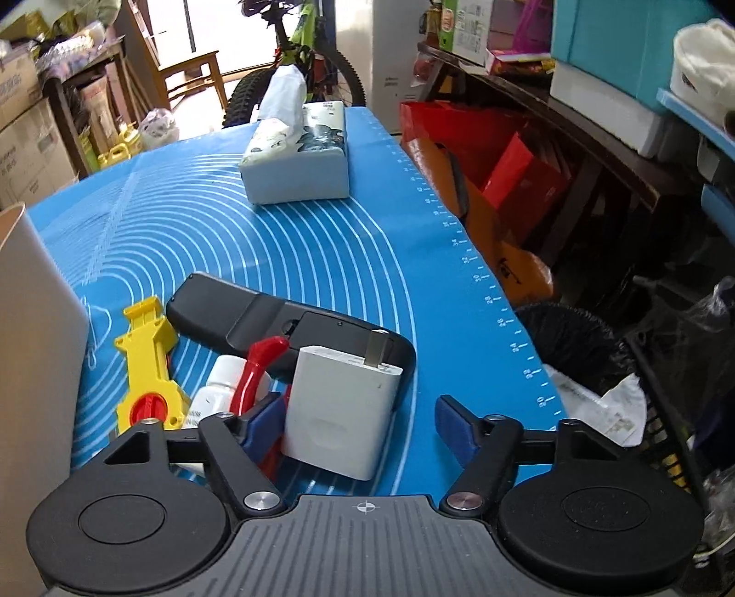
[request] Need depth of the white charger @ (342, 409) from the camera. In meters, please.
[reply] About 0.142 m.
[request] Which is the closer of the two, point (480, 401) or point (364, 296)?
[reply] Point (480, 401) is closest.
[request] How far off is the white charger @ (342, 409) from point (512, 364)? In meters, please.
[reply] Approximately 0.112 m.
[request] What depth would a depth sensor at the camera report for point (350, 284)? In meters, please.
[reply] About 0.232 m.
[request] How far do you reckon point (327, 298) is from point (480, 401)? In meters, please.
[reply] About 0.116 m, straight-line.
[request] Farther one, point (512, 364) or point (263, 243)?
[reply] Point (263, 243) is farther.
